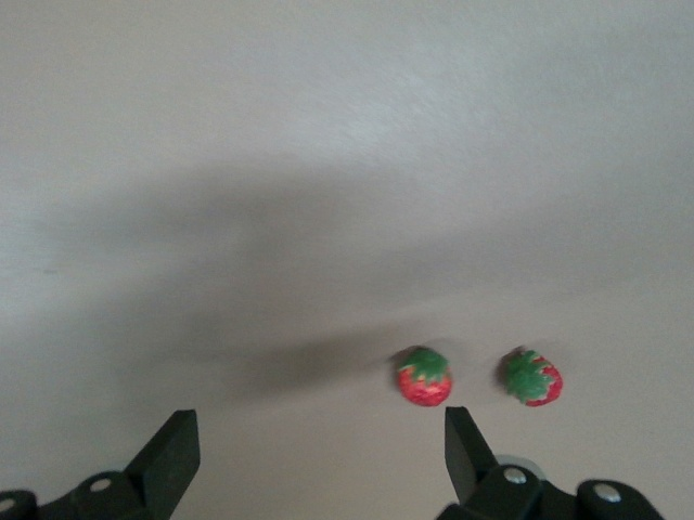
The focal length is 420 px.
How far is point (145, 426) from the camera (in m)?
0.254
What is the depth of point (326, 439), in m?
0.266
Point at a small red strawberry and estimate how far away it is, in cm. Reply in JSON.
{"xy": [425, 381], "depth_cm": 23.3}
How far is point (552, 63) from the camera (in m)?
0.223
